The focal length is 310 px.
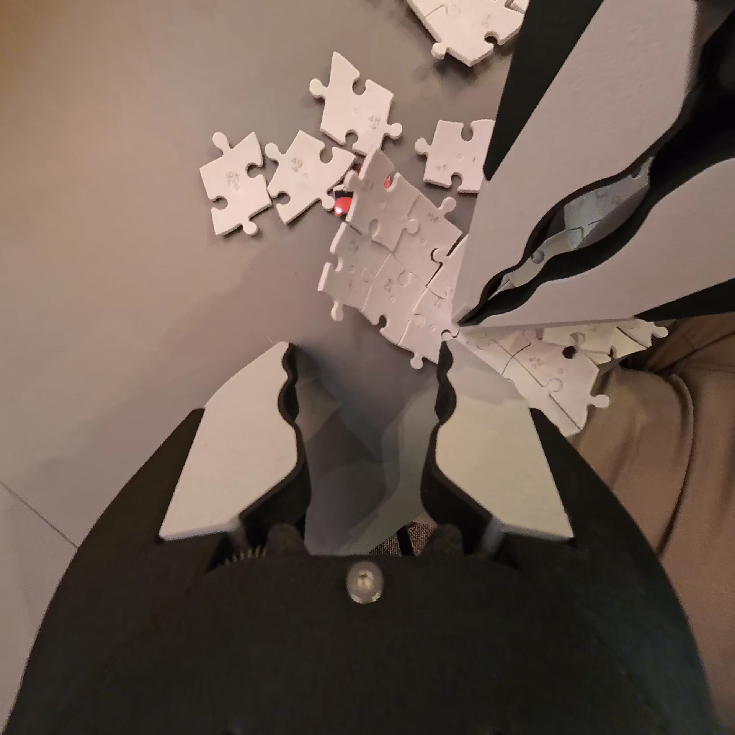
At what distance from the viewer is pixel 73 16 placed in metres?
0.12

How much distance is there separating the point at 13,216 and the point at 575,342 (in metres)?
0.24

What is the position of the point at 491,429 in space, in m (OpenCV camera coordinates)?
(0.033, 0.017, 0.082)

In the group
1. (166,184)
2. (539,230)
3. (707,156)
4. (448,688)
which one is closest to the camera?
(448,688)

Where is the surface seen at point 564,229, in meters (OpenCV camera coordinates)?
(0.087, -0.061, 0.136)

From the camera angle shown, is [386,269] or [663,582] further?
[386,269]

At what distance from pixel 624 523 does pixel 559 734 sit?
0.04 m

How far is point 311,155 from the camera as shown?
13.0cm

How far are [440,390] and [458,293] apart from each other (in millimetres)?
46

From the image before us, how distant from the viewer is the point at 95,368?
0.14 metres

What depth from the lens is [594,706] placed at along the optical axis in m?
0.04

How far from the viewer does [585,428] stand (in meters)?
0.22

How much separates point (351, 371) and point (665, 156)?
12.1 cm

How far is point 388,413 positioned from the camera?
153mm

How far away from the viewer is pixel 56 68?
12.0 centimetres

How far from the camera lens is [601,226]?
12.3cm

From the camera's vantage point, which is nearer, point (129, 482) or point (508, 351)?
point (129, 482)

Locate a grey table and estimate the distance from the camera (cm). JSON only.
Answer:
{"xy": [119, 199], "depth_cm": 12.9}
